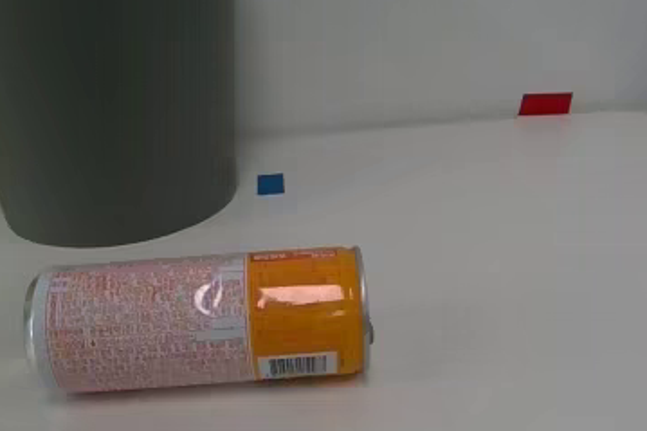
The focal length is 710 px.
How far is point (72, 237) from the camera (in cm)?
42.2
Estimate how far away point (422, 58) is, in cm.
57.7
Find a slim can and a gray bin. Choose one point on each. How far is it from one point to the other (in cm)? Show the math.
Slim can: at (202, 320), depth ≈ 27.1 cm
Gray bin: at (72, 2), depth ≈ 34.7 cm
Offset in the image plane ≈ 16.9 cm
Depth offset = 34.7 - 27.1 = 7.6 cm
Distance = √(offset in the image plane² + depth offset²) = √(16.9² + 7.6²) = 18.5 cm
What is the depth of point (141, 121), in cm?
39.2
